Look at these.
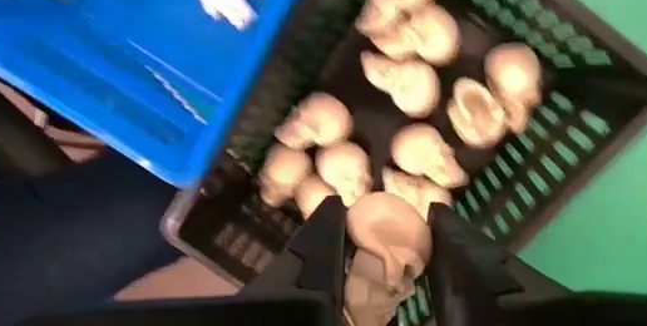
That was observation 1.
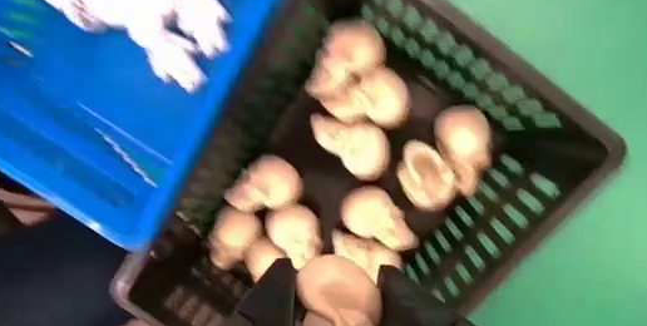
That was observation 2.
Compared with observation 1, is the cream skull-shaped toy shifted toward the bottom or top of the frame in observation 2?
Bottom.
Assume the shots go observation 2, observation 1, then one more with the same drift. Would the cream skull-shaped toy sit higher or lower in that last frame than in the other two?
Higher.
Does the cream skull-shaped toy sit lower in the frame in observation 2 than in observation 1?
Yes.
